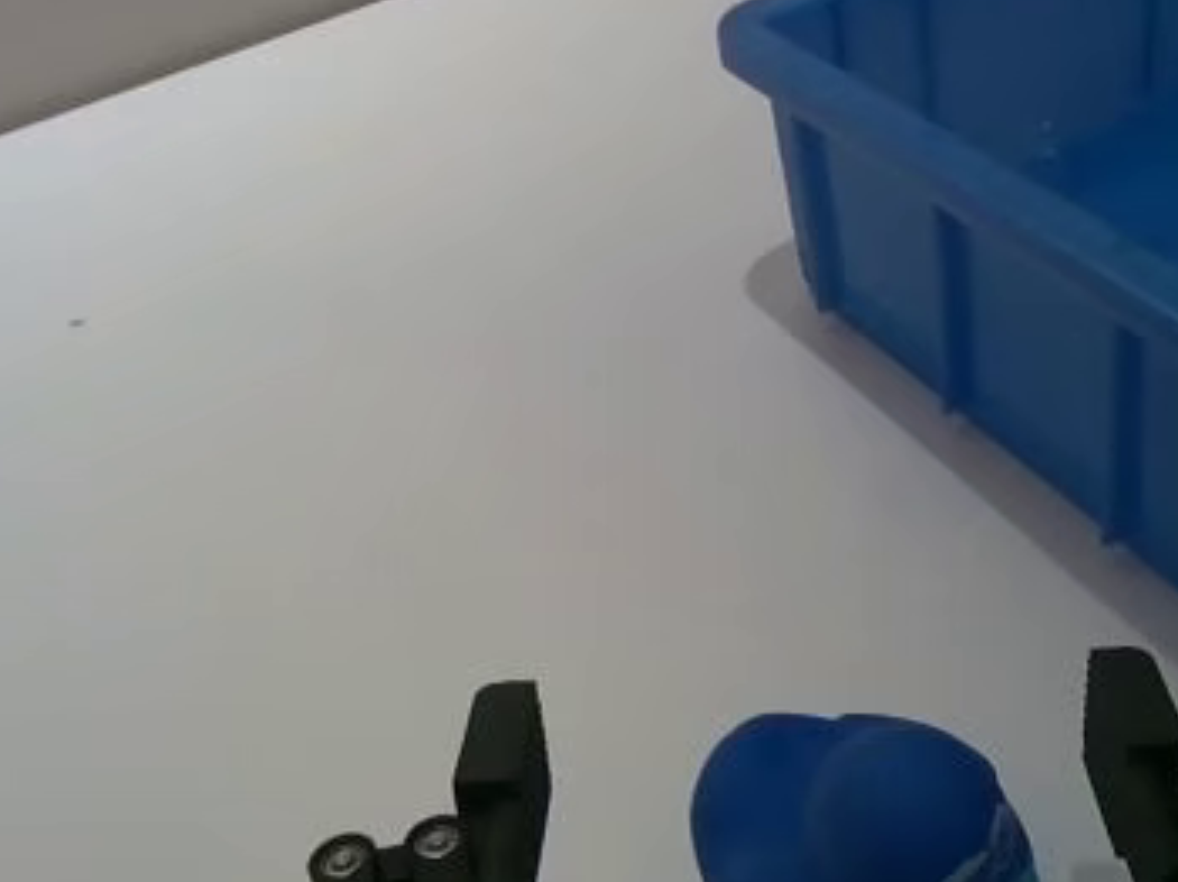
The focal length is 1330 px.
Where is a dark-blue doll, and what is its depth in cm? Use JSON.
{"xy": [863, 843], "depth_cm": 17.2}
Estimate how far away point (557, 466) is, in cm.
27.4
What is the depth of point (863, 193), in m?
0.27
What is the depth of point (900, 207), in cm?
25.2
